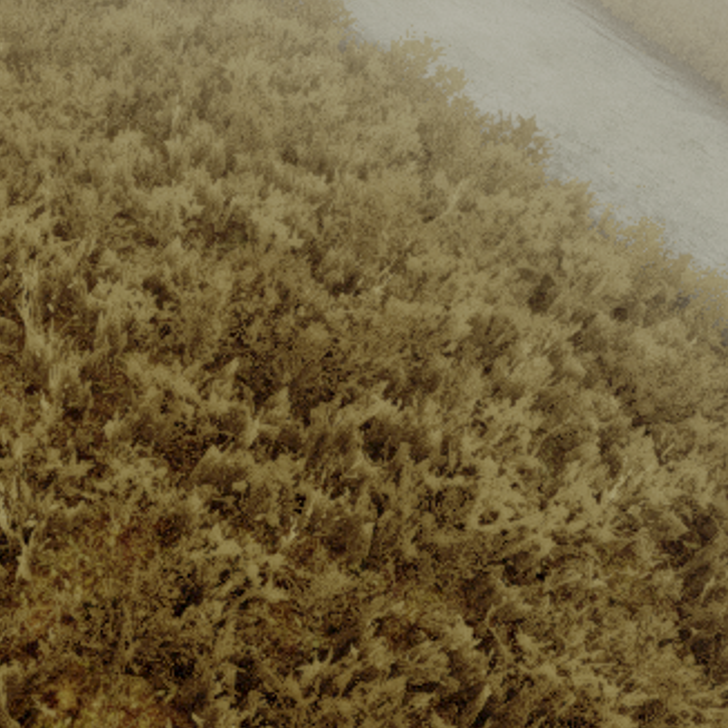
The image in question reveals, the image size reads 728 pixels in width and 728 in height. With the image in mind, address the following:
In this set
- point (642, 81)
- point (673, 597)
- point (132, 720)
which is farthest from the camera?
point (642, 81)

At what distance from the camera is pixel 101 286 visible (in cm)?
396

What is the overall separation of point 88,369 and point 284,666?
1.77 m

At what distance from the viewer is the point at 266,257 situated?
411cm

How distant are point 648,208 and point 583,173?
0.87 m

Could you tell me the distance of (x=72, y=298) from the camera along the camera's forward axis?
3.99 meters

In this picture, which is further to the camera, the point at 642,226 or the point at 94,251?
the point at 642,226

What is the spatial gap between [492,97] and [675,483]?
639 cm

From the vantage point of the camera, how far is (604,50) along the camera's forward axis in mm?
13056

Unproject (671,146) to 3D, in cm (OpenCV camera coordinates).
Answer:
(446, -326, 1102)

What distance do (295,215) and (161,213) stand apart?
3.26 ft

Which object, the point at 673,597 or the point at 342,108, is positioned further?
the point at 342,108

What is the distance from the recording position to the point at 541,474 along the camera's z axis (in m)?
4.73

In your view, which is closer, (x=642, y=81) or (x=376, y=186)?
(x=376, y=186)

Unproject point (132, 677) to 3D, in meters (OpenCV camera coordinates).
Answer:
(-0.98, 1.31, 2.97)

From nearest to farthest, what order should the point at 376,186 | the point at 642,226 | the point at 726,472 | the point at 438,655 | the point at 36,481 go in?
the point at 36,481 < the point at 438,655 < the point at 726,472 < the point at 376,186 < the point at 642,226

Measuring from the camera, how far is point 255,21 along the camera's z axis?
23.4 ft

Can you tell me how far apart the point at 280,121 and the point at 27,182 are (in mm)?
2162

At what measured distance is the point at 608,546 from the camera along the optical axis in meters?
4.71

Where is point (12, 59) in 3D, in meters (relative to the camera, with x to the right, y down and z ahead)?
(-2.75, -2.38, 5.17)

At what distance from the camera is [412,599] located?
3828 millimetres

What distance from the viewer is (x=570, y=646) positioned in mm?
3479

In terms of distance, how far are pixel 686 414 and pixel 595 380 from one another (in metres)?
0.65
